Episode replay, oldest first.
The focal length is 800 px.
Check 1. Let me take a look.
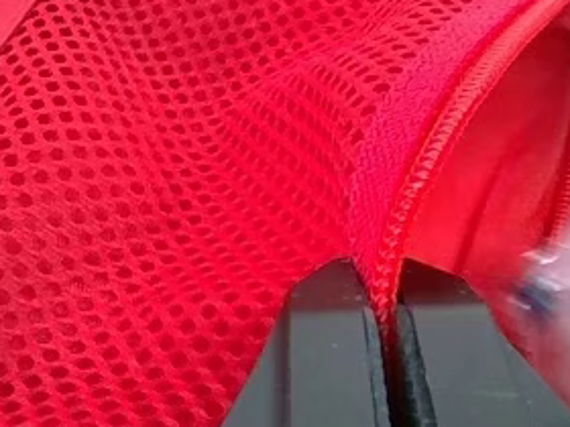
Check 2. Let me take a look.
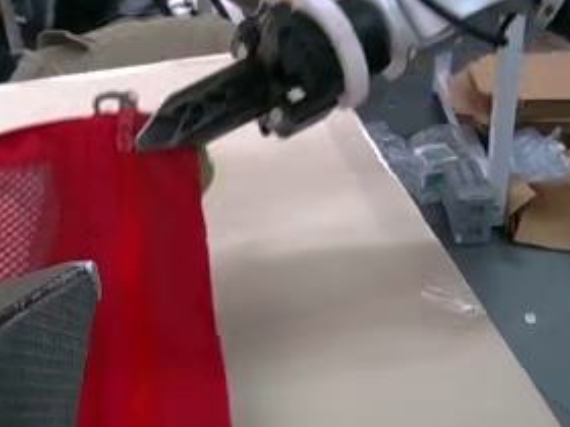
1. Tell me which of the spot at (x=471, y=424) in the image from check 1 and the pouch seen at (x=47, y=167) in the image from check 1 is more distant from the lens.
The pouch seen at (x=47, y=167) in the image from check 1.
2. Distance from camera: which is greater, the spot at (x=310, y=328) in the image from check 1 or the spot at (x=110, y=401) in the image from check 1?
The spot at (x=110, y=401) in the image from check 1.
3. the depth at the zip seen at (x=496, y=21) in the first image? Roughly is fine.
0.13 m.
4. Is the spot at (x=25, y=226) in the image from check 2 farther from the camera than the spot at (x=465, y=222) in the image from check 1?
Yes.
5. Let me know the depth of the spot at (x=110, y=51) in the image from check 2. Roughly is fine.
1.03 m.
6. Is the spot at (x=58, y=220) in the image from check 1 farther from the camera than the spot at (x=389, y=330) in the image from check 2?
No.
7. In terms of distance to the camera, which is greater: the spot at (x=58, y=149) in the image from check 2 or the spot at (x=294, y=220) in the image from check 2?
The spot at (x=294, y=220) in the image from check 2.
